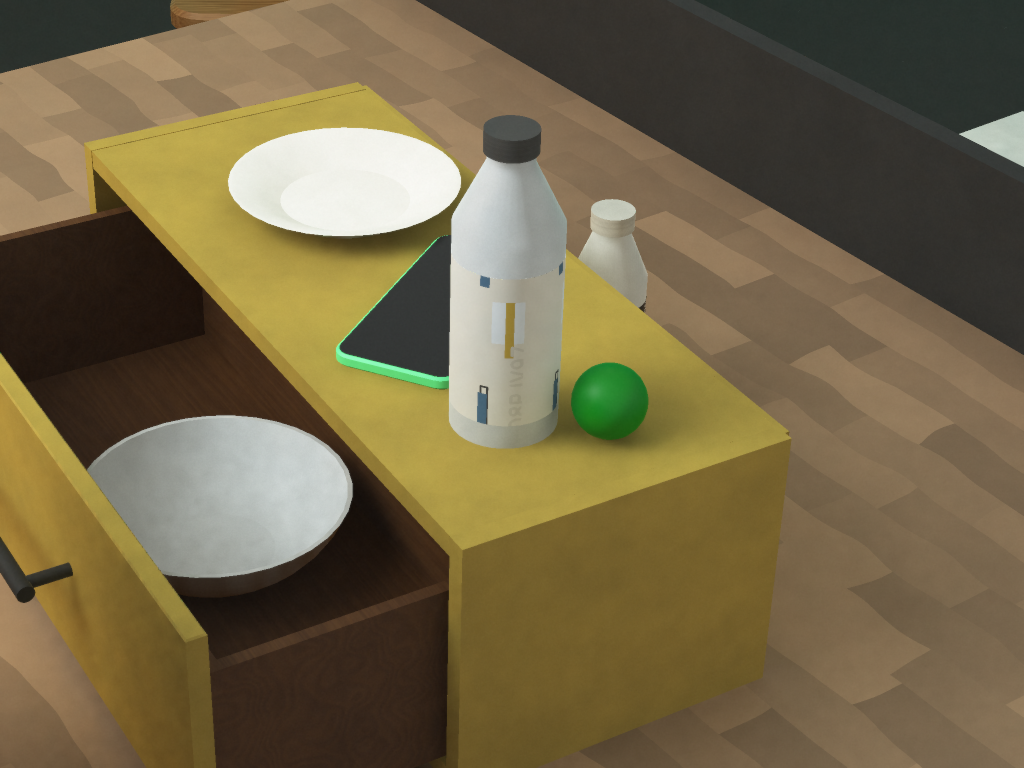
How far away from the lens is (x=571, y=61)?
195.5 cm

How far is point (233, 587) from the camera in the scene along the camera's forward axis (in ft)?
4.160

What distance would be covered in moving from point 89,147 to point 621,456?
1.632 feet

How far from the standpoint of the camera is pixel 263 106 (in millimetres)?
1527

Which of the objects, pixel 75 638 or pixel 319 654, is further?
pixel 75 638

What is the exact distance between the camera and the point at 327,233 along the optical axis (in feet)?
4.386

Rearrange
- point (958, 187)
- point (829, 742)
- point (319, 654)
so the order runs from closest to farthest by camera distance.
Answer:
point (319, 654), point (829, 742), point (958, 187)

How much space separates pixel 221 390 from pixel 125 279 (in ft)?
0.340

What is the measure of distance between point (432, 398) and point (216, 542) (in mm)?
216

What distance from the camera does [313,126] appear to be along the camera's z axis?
1.503 metres

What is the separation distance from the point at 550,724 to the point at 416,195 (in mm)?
385

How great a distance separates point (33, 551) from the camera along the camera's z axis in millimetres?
1284

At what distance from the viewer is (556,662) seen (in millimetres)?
1182

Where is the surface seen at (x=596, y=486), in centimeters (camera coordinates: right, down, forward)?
(4.5, 5.5, 115.0)

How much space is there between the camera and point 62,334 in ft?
4.929

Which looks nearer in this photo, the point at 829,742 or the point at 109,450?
the point at 829,742

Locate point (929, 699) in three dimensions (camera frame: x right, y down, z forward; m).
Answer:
(0.249, 0.188, 1.277)
